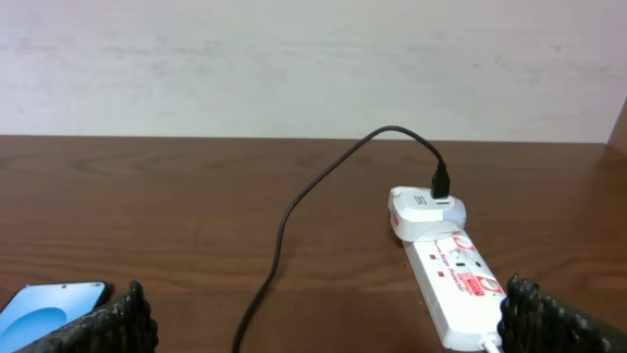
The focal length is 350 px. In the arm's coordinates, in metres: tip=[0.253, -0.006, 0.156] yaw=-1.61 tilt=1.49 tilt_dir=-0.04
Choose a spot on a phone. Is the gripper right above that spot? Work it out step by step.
Phone: at (46, 305)
Going straight down, the gripper lands: below the picture
Offset right in the picture ≈ -0.228 m
Offset up in the picture ≈ 0.142 m
Picture right, in the arm's axes = (cos(yaw), sin(yaw)) = (cos(-1.61), sin(-1.61)) = (-0.039, -0.999)
Picture up, in the arm's axes = (-sin(yaw), cos(yaw)) = (0.999, -0.039)
Move = offset right × picture right + offset up × picture up = -0.228 × (-0.039, -0.999) + 0.142 × (0.999, -0.039) = (0.151, 0.222) m
Goal = tip + move = (0.253, -0.006) + (0.151, 0.222) = (0.404, 0.216) m
Length of the move = √(0.151² + 0.222²) = 0.268 m
Lined up (within 0.02 m)? 0.268 ≥ 0.02, so no
